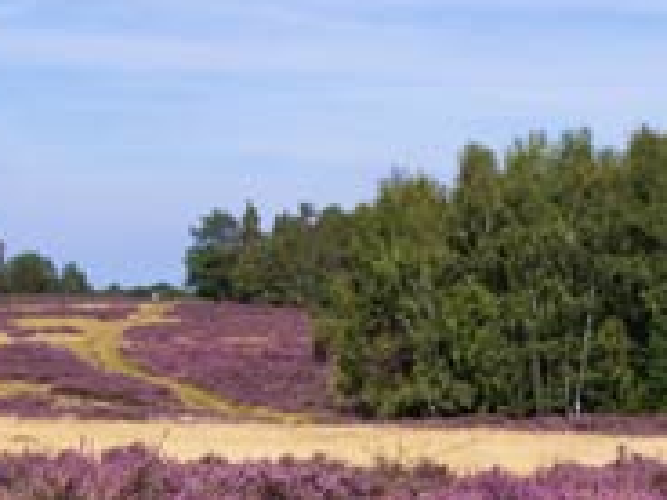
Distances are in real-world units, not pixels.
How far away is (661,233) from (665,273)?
58.0 inches

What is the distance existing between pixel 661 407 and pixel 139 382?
2497cm

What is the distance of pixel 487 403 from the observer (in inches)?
2533

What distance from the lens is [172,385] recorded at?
78.6 metres

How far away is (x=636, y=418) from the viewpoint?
180 ft

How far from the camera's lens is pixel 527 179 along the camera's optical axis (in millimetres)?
65745

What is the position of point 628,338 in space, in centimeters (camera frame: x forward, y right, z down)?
(6395, 1011, 311)

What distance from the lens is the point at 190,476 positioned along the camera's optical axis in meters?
15.3

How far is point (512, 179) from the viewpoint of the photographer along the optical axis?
216 feet

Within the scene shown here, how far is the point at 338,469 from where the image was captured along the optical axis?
21.7 m

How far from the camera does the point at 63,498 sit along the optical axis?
7233 millimetres

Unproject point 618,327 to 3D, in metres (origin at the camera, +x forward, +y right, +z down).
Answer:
(63.35, 9.64, 2.70)

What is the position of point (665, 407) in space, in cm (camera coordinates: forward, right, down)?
(6204, 1101, 533)

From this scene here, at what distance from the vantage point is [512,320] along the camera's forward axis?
211 feet
